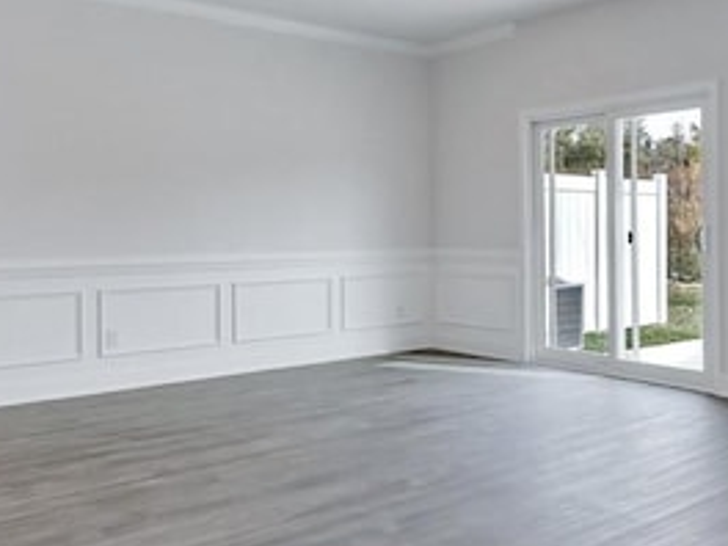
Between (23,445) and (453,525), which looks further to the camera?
(23,445)

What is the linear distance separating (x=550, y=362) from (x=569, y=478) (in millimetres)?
2977

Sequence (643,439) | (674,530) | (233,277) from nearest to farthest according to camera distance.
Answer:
(674,530) → (643,439) → (233,277)

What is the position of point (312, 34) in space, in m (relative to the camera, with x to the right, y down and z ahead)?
(-0.37, -1.98, 6.96)

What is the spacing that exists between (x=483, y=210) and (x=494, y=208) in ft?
0.46

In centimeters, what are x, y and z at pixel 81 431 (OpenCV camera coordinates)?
(-151, 87, 511)

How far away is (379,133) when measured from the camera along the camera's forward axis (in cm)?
737

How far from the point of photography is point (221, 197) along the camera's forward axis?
6.67m

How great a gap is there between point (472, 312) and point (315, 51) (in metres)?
2.60

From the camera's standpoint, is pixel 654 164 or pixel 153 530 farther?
pixel 654 164

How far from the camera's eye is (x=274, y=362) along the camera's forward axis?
693 centimetres

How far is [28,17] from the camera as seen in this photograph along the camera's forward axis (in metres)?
5.91

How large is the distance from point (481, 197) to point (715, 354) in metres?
2.65

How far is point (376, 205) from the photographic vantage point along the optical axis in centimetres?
741

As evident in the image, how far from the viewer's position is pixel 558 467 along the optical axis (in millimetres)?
3852

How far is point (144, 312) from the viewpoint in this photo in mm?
6385

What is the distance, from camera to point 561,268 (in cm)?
654

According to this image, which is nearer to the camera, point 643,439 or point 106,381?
point 643,439

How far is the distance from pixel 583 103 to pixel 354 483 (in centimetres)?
358

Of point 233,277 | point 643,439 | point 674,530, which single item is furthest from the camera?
point 233,277

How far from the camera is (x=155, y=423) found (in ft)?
17.1

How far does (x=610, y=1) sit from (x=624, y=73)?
56 cm

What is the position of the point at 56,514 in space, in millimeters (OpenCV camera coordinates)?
(-1180, 956, 3710)
